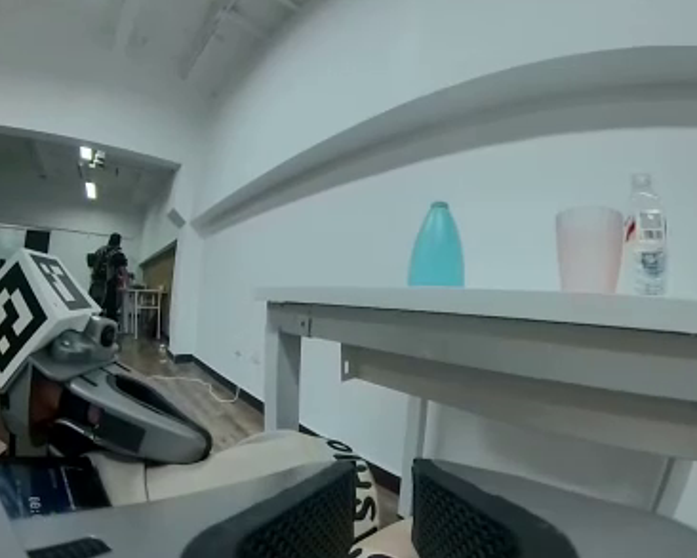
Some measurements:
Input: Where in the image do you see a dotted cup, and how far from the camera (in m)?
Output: This image doesn't seem to have a dotted cup in it.
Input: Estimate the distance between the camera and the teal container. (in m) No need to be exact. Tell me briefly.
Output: Roughly 0.39 m from the viewpoint.
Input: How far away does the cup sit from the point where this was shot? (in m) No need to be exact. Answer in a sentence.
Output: It's roughly 0.24 m from the lens.
